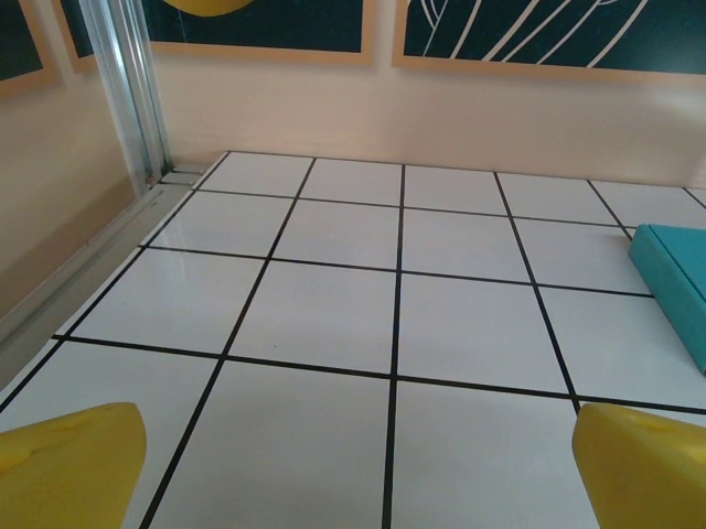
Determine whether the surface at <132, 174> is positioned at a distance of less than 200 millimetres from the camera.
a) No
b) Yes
a

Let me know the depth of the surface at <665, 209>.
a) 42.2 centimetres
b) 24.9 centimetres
a

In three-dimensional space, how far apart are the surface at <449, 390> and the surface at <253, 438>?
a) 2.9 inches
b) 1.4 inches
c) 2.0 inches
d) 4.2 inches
d

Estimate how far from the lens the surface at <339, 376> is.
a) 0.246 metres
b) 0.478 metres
a

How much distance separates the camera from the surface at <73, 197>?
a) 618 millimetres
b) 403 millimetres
b

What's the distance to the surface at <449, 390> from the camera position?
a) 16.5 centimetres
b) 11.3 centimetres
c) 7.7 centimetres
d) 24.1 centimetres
d

